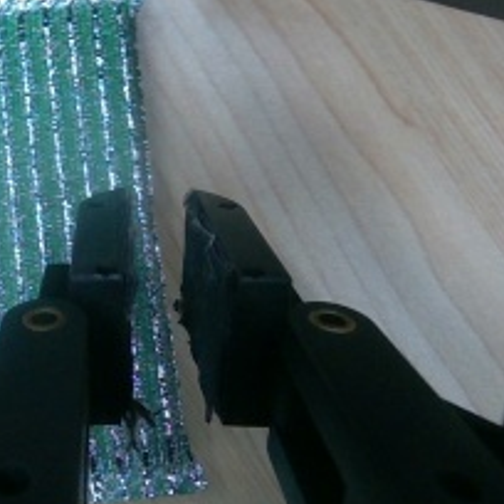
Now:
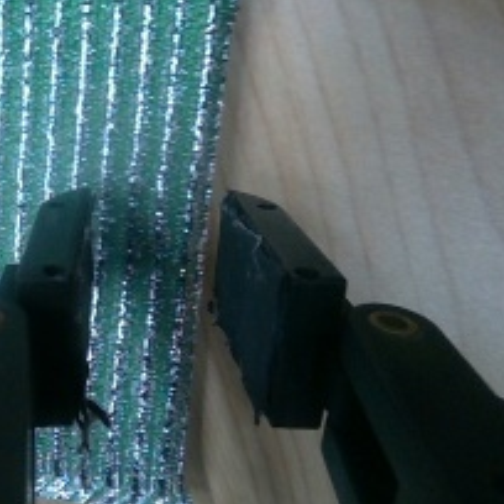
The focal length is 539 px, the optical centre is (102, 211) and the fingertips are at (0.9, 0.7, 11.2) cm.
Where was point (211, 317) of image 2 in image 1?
[176, 316]
